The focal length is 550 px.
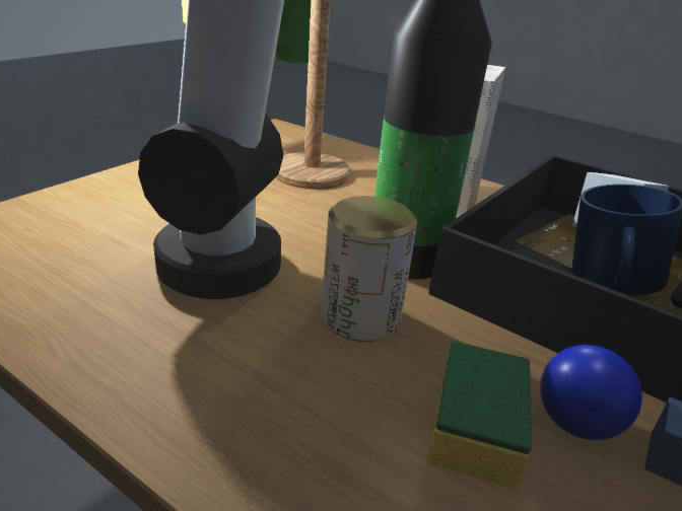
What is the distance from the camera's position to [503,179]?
278.8 centimetres

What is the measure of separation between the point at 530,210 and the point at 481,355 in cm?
36.5

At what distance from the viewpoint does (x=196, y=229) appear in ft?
1.606

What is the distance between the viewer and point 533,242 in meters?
0.633

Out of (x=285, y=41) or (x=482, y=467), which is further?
(x=285, y=41)

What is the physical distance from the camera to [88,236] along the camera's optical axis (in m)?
0.601

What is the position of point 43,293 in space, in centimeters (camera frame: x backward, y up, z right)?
(-50.5, -3.5, -27.8)

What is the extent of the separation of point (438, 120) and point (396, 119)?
4.0 cm

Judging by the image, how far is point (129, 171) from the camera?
763mm

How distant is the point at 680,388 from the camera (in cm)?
43.6

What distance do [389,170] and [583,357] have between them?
24.6 centimetres

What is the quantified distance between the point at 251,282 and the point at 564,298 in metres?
0.280

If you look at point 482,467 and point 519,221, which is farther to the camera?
point 519,221

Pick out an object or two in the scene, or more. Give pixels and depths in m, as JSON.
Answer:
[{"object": "mug", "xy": [616, 228], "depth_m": 0.511}, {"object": "ball", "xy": [591, 392], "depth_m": 0.372}, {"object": "sponge", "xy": [483, 415], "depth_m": 0.364}]

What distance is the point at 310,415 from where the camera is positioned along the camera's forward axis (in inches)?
15.91

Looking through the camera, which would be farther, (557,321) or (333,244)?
(557,321)

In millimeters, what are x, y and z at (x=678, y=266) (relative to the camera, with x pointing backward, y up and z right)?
(-612, -12, 370)

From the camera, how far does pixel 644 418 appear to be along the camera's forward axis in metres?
0.430
